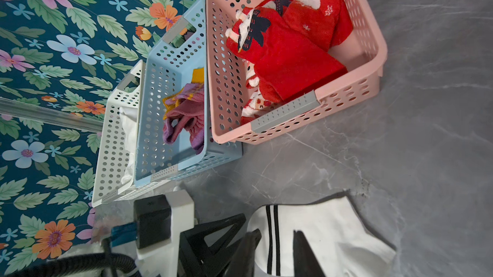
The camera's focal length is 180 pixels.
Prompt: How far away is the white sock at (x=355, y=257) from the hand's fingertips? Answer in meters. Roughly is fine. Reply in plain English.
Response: The gap between the jaw tips and the white sock at (x=355, y=257) is about 0.16 m.

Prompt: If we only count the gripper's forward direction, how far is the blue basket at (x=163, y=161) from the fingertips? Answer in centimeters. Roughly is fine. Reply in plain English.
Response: Along the gripper's pointing direction, the blue basket at (x=163, y=161) lies ahead of the fingertips by 26 cm.

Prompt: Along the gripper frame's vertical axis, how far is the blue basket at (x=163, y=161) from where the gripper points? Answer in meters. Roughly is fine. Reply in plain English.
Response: The TCP, moving up or down in the end effector's frame to center on the blue basket at (x=163, y=161), needs to go 0.13 m down.

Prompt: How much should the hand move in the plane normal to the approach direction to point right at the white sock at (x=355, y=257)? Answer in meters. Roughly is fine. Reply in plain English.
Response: Aligning the claw with the white sock at (x=355, y=257) in the gripper's frame takes 0.09 m right and 0.11 m down.

